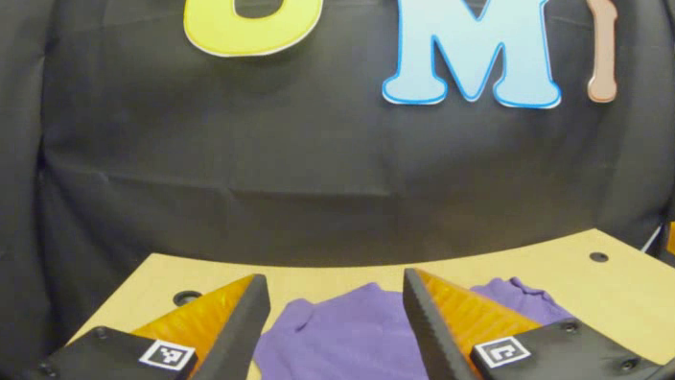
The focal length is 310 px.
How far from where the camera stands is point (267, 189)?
59.6 centimetres

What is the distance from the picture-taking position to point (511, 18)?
0.462 meters

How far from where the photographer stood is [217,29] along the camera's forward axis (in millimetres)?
487

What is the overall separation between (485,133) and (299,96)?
375 millimetres

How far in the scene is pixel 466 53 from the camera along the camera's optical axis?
49.2 cm

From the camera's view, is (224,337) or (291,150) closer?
(224,337)

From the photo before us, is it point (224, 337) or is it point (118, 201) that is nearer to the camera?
point (224, 337)

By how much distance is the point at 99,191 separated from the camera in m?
0.610

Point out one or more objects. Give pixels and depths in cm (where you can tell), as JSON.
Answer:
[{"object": "wooden worktop", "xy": [634, 298]}, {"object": "purple garment", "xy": [341, 366], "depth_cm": 34.4}]

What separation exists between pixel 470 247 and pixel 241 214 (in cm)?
51.4

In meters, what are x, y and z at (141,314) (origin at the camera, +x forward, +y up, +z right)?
(0.405, -0.258, -0.324)

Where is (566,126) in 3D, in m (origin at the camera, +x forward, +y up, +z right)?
(0.544, 0.137, 0.523)

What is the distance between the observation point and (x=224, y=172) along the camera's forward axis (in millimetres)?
585

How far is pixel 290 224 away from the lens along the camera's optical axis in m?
0.623

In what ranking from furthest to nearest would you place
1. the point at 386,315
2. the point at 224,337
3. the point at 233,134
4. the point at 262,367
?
the point at 233,134 > the point at 386,315 > the point at 262,367 > the point at 224,337

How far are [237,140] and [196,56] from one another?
0.215 metres

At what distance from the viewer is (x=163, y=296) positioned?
466mm

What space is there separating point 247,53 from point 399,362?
24.64 inches
